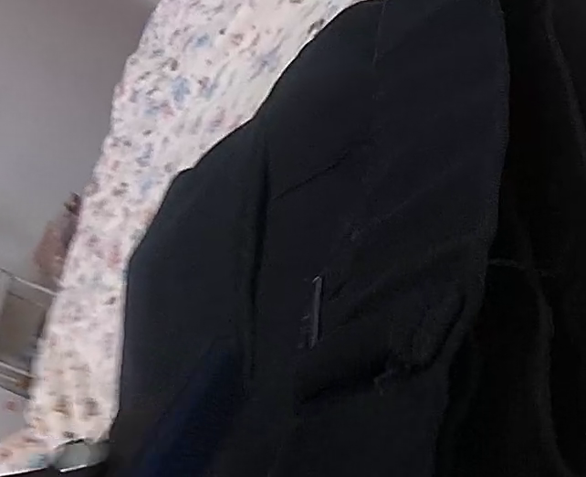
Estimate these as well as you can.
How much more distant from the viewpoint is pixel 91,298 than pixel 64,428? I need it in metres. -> 0.13m
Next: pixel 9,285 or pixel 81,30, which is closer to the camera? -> pixel 9,285
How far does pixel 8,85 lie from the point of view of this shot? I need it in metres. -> 2.52m
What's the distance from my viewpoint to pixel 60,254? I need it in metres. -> 2.16m
